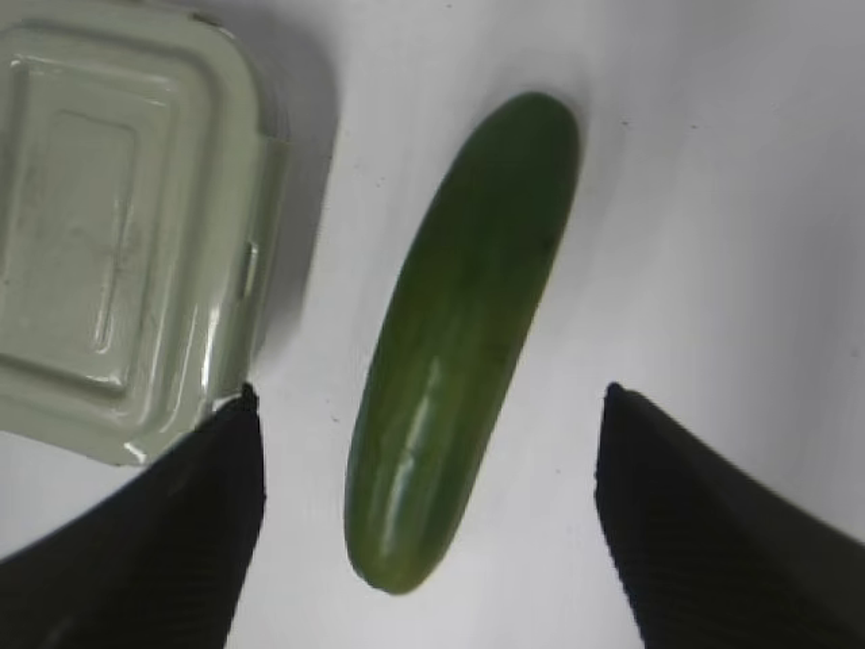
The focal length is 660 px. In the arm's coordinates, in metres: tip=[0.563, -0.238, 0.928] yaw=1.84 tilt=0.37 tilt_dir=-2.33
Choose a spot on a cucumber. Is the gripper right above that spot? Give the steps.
Cucumber: pixel (466, 338)
Where the gripper would land: (483, 342)
Error right in the picture ≈ -0.006 m
Error up in the picture ≈ 0.002 m
Picture right, in the arm's axes = (cos(yaw), sin(yaw)) = (cos(1.84), sin(1.84)) = (-0.266, 0.964)
Picture up, in the arm's axes = (-sin(yaw), cos(yaw)) = (-0.964, -0.266)
Move = error right · picture right + error up · picture up = -0.006 · (-0.266, 0.964) + 0.002 · (-0.964, -0.266) = (0.000, -0.006) m
New position = tip + move = (0.563, -0.238) + (0.000, -0.006) = (0.563, -0.244) m
Distance to move = √(0.000² + (-0.006)²) = 0.006 m
Lined up (within 0.02 m)? 0.006 < 0.02, so yes
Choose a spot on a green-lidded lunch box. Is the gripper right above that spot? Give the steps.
Green-lidded lunch box: pixel (130, 230)
Where the gripper would land: (483, 342)
Error right in the picture ≈ -0.115 m
Error up in the picture ≈ 0.037 m
Picture right, in the arm's axes = (cos(yaw), sin(yaw)) = (cos(1.84), sin(1.84)) = (-0.266, 0.964)
Picture up, in the arm's axes = (-sin(yaw), cos(yaw)) = (-0.964, -0.266)
Move = error right · picture right + error up · picture up = -0.115 · (-0.266, 0.964) + 0.037 · (-0.964, -0.266) = (-0.005, -0.121) m
New position = tip + move = (0.563, -0.238) + (-0.005, -0.121) = (0.558, -0.359) m
Distance to move = √((-0.005)² + (-0.121)²) = 0.121 m
Lined up (within 0.02 m)? 0.121 ≥ 0.02, so no
